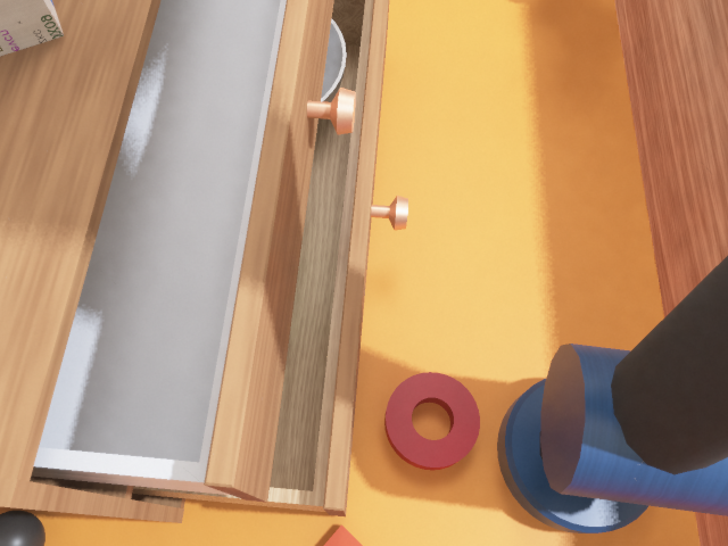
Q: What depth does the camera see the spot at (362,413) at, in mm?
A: 498 mm
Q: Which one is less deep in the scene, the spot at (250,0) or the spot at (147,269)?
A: the spot at (147,269)
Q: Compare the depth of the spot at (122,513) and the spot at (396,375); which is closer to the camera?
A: the spot at (122,513)
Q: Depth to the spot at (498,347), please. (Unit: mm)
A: 521 mm
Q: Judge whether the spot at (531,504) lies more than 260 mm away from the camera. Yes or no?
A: yes
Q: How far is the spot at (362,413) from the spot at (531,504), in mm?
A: 140 mm
